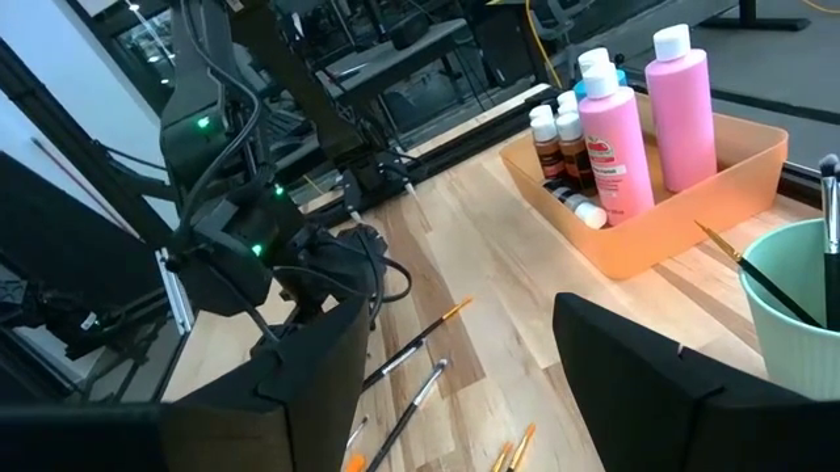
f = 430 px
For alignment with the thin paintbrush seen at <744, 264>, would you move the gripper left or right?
Right for the thin paintbrush seen at <744, 264>.
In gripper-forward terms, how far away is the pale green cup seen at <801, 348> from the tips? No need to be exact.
That'd be 7 cm.
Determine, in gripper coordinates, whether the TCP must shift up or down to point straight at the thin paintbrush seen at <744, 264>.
In the gripper's own frame, the vertical direction toward the thin paintbrush seen at <744, 264> is down.
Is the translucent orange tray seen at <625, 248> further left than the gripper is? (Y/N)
N
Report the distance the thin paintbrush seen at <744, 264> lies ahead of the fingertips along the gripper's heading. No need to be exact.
Around 11 cm forward.
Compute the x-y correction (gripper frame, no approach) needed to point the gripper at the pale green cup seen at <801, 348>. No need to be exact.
The sideways and vertical offset from the gripper's axis to the pale green cup seen at <801, 348> is 16 cm right and 6 cm down.
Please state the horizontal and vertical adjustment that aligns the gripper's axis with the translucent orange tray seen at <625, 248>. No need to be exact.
The in-plane displacement from the gripper axis to the translucent orange tray seen at <625, 248> amounts to 16 cm right and 8 cm down.
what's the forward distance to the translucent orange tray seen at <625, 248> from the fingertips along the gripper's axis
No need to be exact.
Approximately 24 cm.
